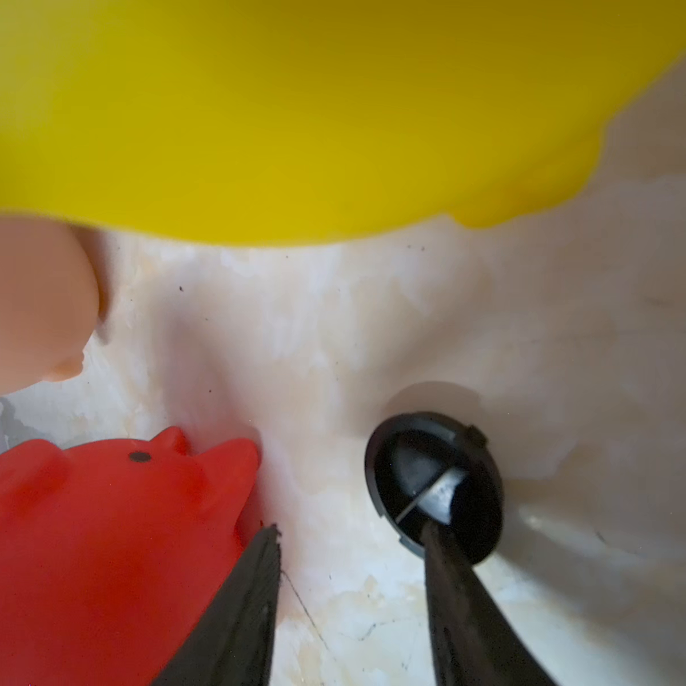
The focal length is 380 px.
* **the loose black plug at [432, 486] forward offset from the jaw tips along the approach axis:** 0.9 centimeters.
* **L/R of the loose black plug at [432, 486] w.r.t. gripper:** Right.
